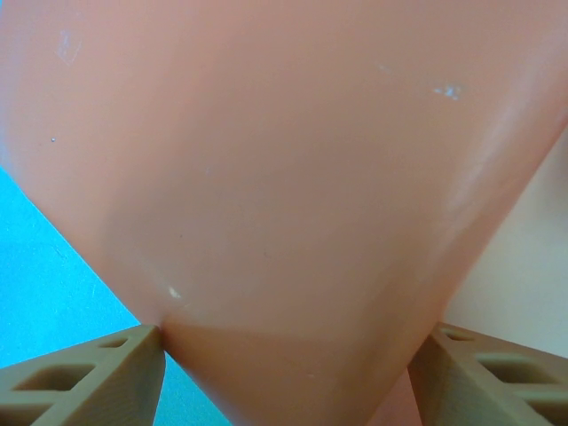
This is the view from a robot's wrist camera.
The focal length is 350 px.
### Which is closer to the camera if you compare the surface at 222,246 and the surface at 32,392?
the surface at 32,392

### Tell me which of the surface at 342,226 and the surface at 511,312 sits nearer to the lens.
the surface at 342,226

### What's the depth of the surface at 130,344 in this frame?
8 cm

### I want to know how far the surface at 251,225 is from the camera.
8 cm

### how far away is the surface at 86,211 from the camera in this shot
11 cm

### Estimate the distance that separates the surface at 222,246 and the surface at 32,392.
4 cm

